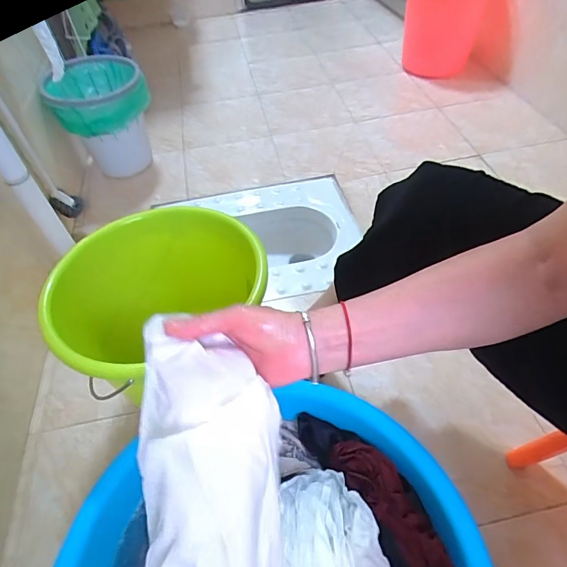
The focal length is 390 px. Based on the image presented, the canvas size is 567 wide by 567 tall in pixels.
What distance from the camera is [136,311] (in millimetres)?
755

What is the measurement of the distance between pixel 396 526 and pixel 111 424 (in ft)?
1.75

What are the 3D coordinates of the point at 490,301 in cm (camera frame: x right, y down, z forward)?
(16.7, 1.4, 31.7)

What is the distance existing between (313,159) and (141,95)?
1.745ft

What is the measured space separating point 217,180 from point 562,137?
3.572ft

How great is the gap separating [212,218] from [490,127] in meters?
1.14

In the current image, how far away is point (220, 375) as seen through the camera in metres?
0.31

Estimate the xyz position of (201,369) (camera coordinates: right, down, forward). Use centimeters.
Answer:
(-6.5, 6.8, 31.0)

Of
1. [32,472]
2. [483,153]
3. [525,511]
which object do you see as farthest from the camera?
[483,153]

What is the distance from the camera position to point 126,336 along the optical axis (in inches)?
30.35

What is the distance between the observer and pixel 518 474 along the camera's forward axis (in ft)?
2.15

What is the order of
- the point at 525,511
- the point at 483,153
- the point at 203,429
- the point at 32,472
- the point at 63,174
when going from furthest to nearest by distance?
the point at 483,153 > the point at 63,174 > the point at 32,472 > the point at 525,511 > the point at 203,429

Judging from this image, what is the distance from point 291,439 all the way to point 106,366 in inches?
11.57

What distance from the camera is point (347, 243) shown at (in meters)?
1.02

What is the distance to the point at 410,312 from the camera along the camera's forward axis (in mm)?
329

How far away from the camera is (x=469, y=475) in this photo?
0.67 m

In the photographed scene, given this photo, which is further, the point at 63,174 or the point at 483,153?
the point at 483,153

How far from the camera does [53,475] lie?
0.69 m

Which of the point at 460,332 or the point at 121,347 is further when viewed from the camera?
the point at 121,347

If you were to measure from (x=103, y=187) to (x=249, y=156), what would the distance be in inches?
18.31

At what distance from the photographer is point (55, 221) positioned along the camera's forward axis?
854 mm

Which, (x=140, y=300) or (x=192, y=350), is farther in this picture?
(x=140, y=300)

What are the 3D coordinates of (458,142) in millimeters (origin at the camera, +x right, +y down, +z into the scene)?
(580, -469, 1307)
